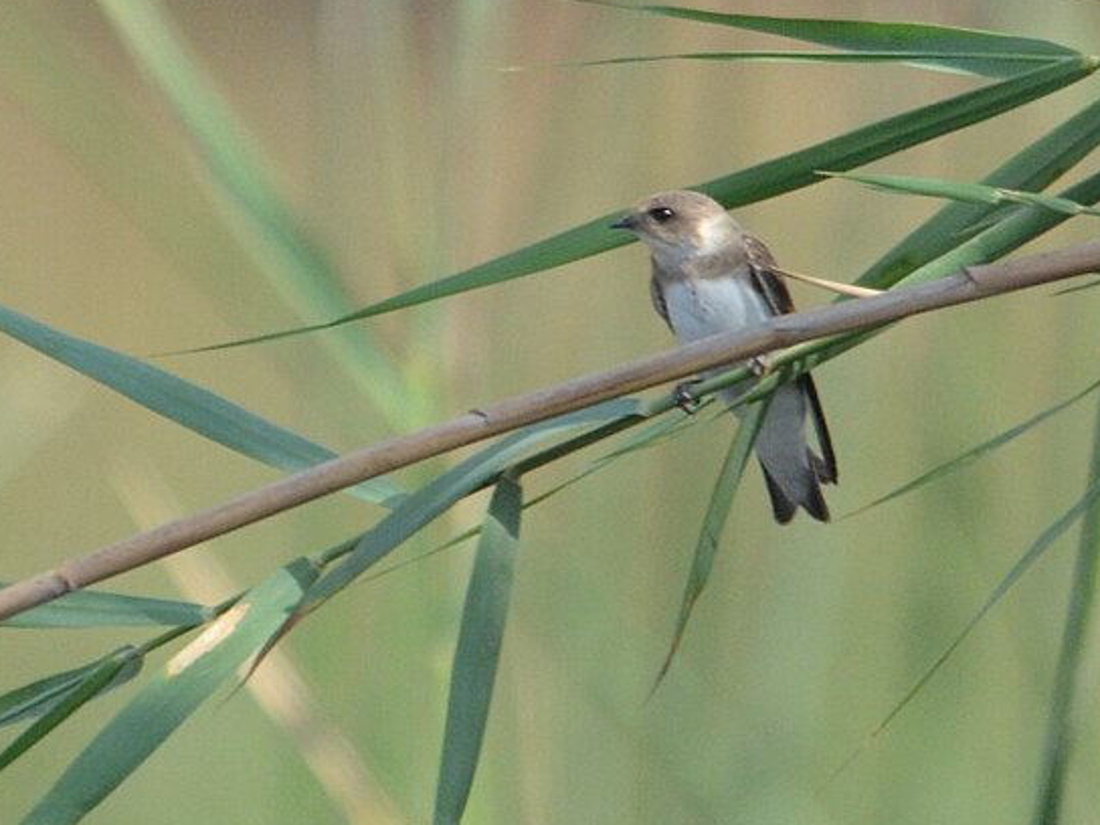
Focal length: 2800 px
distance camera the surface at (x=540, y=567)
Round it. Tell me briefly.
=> Close to 78 cm.
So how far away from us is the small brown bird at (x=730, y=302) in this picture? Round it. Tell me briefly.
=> Roughly 88 cm.
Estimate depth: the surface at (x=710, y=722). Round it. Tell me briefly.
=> Looks like 80 cm.
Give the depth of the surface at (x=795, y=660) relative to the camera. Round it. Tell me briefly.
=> Estimated at 80 cm.
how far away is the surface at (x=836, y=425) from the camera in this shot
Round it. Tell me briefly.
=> Roughly 86 cm from the viewpoint.
